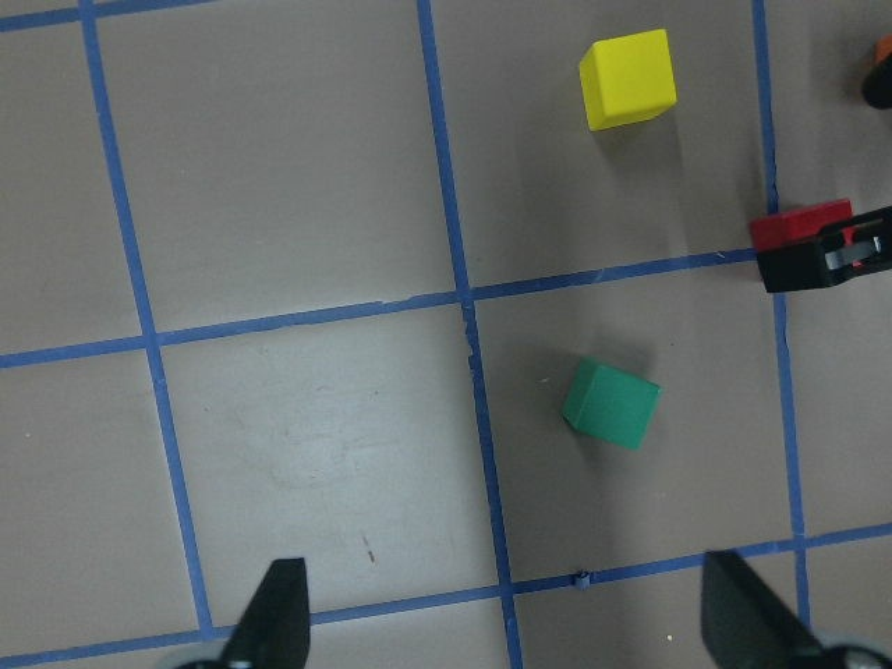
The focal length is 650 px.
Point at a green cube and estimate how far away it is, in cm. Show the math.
Position in the image: (611, 403)
Endpoints: (572, 389), (650, 420)
Size in pixels = √((650 − 572)² + (420 − 389)²) = 84 px
Physical size ≈ 5.8 cm
Depth = focal length × physical size ÷ size in pixels = 650 × 5.8 ÷ 84 = 44.9 cm
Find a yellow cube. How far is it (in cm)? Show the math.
Position in the image: (627, 77)
Endpoints: (583, 88), (672, 71)
Size in pixels = √((672 − 583)² + (88 − 71)²) = 91 px
Physical size ≈ 5.9 cm
Depth = focal length × physical size ÷ size in pixels = 650 × 5.9 ÷ 91 = 42.1 cm
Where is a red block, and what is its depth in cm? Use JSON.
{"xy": [775, 230], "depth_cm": 45.8}
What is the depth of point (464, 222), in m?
0.477
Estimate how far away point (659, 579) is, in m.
0.529
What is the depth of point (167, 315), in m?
0.480
